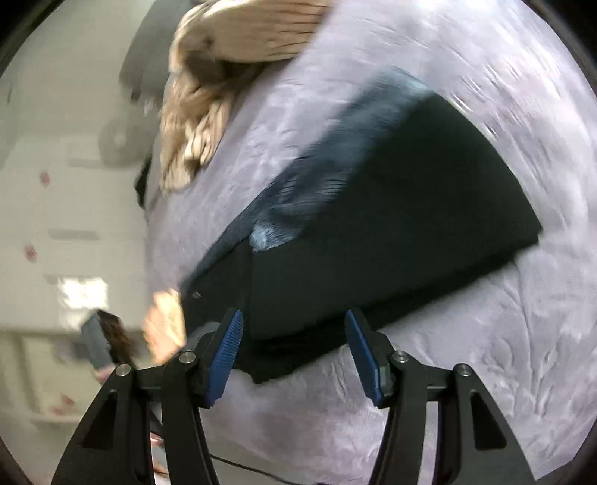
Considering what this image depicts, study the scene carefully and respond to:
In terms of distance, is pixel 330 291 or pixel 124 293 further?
pixel 124 293

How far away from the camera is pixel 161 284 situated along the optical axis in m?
0.710

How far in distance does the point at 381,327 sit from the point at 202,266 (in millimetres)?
330

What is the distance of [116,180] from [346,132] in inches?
88.01

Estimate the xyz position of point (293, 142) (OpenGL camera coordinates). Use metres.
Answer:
(-0.001, 0.124, -0.233)

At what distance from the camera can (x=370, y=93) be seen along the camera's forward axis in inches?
6.04

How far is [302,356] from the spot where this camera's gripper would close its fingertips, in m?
0.108

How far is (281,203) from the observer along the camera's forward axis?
0.756 ft

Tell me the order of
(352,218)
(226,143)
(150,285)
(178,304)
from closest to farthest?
(352,218) < (226,143) < (178,304) < (150,285)

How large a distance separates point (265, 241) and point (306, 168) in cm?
8.8

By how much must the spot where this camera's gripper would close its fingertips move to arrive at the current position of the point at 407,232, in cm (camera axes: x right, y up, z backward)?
(7.5, 5.0, -1.0)

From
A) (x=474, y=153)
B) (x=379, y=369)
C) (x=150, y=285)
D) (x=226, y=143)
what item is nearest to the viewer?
(x=379, y=369)

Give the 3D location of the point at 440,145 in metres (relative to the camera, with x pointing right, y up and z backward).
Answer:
(0.099, 0.073, -0.119)

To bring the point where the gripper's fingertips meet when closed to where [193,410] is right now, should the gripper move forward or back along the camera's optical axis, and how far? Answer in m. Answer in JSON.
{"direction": "back", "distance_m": 0.076}

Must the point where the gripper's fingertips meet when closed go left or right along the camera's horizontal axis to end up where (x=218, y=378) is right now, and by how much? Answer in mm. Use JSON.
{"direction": "left", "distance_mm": 30}

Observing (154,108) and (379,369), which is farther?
(154,108)

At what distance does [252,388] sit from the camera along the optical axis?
0.298 metres

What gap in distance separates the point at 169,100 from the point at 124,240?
1505mm

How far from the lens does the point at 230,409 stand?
0.365 metres

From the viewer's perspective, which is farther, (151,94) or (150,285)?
(151,94)

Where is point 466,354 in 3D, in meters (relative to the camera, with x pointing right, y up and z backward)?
(0.113, -0.066, -0.107)

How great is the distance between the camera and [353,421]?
164 millimetres

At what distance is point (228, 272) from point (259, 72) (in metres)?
0.366

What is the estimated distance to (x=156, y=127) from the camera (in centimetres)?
153.5

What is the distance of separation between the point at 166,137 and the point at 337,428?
2.640ft

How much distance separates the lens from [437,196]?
124 mm

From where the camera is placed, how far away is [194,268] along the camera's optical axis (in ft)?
1.404
